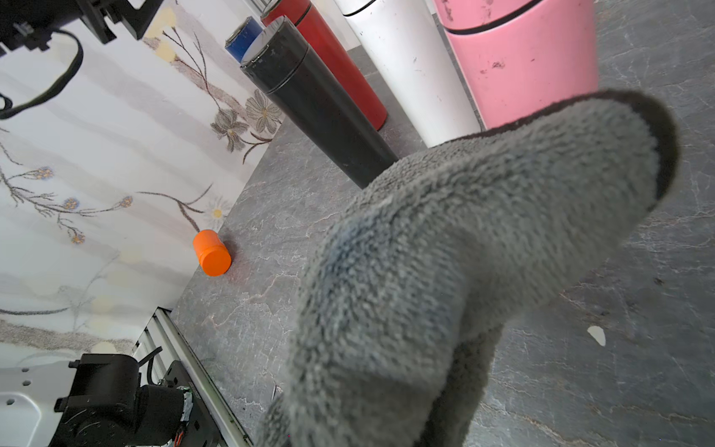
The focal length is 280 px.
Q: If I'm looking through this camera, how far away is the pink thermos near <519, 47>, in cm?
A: 12.8
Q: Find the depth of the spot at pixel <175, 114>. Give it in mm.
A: 630
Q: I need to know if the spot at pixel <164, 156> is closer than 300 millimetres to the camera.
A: no
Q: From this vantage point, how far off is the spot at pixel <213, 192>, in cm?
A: 70.9
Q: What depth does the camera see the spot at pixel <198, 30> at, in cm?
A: 63.5
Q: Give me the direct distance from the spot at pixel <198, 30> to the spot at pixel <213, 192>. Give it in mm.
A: 354
